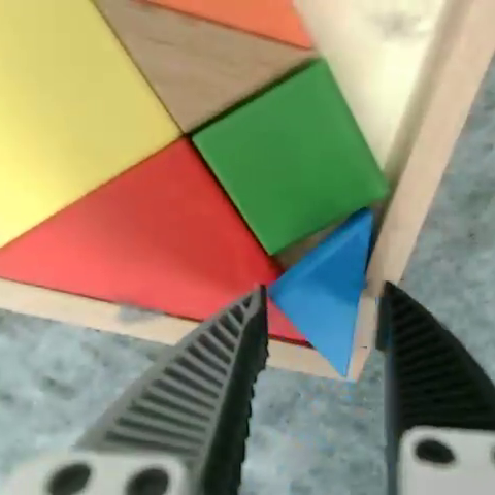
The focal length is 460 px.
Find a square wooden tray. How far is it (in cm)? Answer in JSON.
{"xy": [430, 135], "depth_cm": 11.2}
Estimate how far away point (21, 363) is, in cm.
15.0
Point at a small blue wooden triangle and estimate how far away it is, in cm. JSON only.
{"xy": [325, 289], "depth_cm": 12.3}
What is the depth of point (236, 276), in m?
0.12
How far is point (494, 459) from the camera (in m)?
0.07
